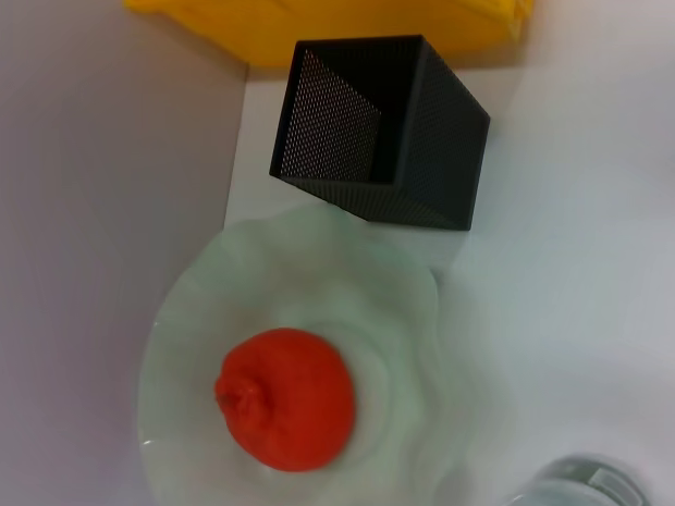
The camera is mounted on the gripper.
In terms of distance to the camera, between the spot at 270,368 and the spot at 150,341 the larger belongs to the spot at 150,341.
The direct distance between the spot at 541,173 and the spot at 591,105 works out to 4.5 centimetres.
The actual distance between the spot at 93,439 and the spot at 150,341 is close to 7.0 centimetres.
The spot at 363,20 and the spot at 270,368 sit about 20.4 centimetres from each other.
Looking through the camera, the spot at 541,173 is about 37.7 centimetres away.
